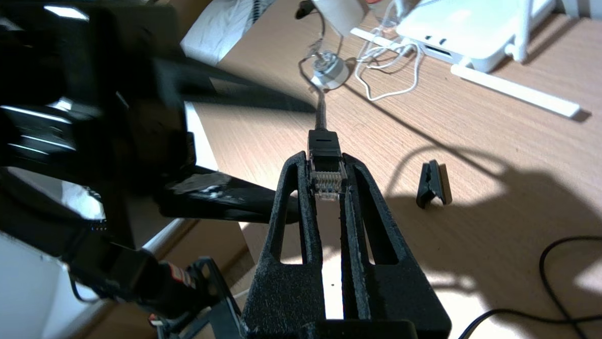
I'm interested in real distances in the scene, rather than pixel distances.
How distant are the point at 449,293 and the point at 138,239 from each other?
311 millimetres

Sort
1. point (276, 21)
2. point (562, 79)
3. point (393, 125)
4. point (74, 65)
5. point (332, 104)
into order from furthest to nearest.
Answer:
point (276, 21) > point (332, 104) > point (393, 125) > point (562, 79) > point (74, 65)

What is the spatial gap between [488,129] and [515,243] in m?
0.145

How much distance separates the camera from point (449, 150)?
0.424m

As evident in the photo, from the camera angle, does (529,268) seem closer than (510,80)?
Yes

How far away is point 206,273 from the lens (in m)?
0.623

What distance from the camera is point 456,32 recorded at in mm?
476

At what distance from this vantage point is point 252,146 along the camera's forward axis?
72.1cm

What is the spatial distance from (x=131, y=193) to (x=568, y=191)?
1.268 feet

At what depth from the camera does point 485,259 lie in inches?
13.31

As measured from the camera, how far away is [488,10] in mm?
457

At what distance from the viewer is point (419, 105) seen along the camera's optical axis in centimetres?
48.8

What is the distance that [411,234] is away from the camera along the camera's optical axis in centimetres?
40.0

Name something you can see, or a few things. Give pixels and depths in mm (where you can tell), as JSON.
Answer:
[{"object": "black cable", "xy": [321, 113]}, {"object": "small black clip", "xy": [433, 183], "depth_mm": 407}, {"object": "white cylinder", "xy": [338, 6], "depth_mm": 675}, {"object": "white router", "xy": [470, 26], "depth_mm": 465}, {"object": "thin white cord", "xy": [413, 70]}]

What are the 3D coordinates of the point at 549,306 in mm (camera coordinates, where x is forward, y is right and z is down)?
(291, 222, 122)

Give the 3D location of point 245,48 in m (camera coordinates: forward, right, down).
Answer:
(1.021, -0.173, -0.376)

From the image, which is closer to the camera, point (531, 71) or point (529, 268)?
point (529, 268)

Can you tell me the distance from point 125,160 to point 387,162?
38.0 centimetres
